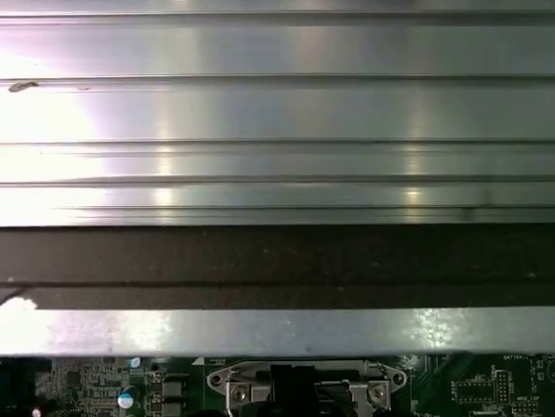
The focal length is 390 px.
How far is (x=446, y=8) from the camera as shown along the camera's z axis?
9.44 inches

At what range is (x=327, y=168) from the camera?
0.823 feet

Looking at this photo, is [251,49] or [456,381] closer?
[456,381]

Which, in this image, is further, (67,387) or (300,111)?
(300,111)

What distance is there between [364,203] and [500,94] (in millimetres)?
105

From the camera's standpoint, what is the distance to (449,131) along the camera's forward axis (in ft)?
0.793

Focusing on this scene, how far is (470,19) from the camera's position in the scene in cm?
24.0

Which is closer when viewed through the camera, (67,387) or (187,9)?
(67,387)

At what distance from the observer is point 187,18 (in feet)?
0.778

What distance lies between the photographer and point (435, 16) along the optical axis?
239 millimetres

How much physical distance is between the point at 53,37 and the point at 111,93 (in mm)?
50

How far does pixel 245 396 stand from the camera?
18.8cm

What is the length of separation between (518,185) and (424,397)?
150 millimetres

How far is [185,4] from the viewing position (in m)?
0.237

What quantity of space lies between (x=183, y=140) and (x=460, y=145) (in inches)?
6.87

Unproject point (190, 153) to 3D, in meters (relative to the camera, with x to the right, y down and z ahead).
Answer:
(-0.056, -0.035, 0.246)

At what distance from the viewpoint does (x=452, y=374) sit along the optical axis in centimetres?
20.0

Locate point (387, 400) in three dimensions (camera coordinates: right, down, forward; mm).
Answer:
(56, 97, 192)

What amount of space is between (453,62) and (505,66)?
0.105 ft

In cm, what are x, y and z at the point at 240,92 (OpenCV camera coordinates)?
(-2.3, -7.1, 23.8)
